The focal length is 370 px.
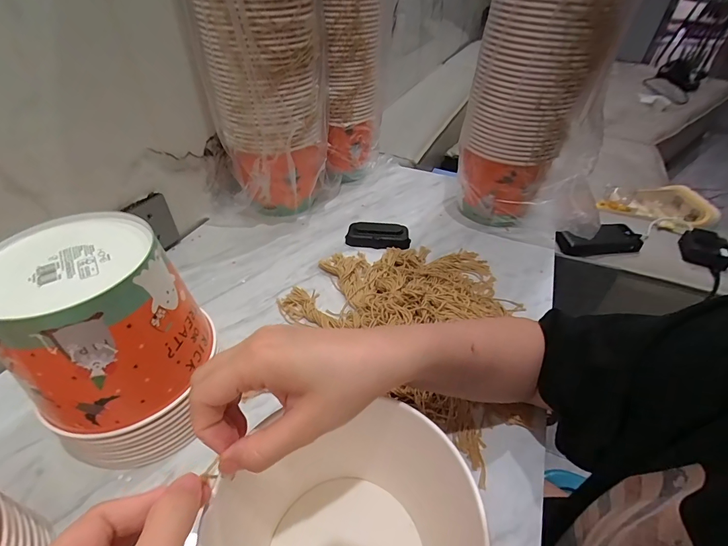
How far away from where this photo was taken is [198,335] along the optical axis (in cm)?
35.9

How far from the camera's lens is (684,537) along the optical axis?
219 mm

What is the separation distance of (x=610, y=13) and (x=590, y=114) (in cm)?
12.2

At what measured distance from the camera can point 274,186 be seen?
2.049 feet

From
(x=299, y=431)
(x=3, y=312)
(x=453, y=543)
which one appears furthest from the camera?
(x=453, y=543)

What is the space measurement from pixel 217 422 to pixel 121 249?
183mm

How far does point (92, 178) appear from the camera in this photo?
48.0cm

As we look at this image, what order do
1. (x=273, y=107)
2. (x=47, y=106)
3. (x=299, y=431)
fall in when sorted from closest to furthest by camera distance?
(x=299, y=431)
(x=47, y=106)
(x=273, y=107)

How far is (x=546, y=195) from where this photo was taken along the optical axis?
59.6 cm

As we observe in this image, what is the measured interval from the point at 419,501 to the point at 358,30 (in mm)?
669

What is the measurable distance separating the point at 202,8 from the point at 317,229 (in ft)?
1.121

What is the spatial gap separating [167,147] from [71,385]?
0.409 meters

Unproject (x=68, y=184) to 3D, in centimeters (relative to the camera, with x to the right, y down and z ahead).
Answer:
(-36.5, -11.0, 45.4)

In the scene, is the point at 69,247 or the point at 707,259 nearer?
the point at 69,247

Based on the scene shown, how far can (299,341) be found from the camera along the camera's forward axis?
0.232m

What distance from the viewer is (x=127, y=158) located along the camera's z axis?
51.7cm

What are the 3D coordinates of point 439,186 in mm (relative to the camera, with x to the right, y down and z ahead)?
(161, -186, 784)

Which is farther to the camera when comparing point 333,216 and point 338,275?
point 333,216

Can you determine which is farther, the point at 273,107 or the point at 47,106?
the point at 273,107

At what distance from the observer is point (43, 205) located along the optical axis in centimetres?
42.9

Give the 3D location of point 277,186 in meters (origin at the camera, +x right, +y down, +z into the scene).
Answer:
(-0.147, -0.148, 0.625)

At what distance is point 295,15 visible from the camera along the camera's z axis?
496 mm

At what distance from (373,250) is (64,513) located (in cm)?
47.7
